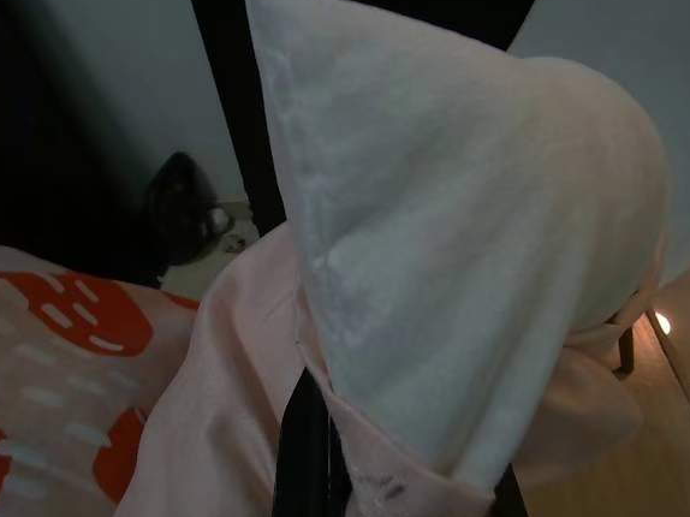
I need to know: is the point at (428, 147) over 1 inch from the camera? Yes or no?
yes
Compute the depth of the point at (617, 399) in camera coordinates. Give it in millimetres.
approx. 121 millimetres
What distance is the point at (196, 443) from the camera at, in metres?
approx. 0.119 metres
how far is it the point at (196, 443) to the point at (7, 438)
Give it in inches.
approx. 5.0 inches
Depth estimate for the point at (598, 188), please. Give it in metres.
approx. 0.076 metres
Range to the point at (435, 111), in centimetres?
approx. 6.5 centimetres
